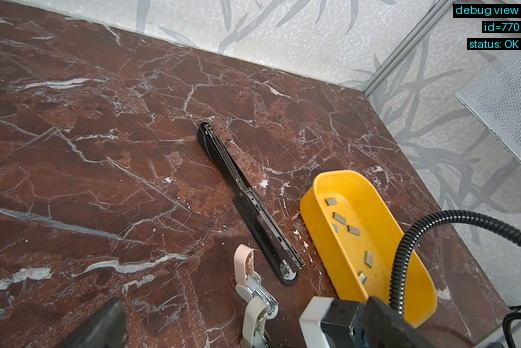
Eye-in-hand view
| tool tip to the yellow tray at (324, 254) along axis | 23.4 centimetres |
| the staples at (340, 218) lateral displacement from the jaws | right 19.4 centimetres |
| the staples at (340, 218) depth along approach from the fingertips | 32.4 centimetres |
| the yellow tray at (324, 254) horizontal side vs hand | right |
